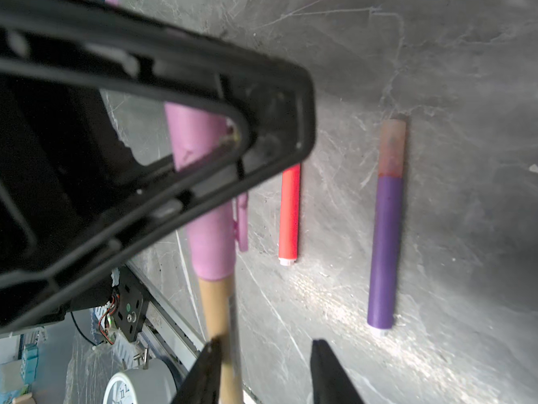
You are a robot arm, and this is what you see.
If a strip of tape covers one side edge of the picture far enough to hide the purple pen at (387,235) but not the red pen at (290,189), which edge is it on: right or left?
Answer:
right
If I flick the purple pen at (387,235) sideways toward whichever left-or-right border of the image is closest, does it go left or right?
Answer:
right
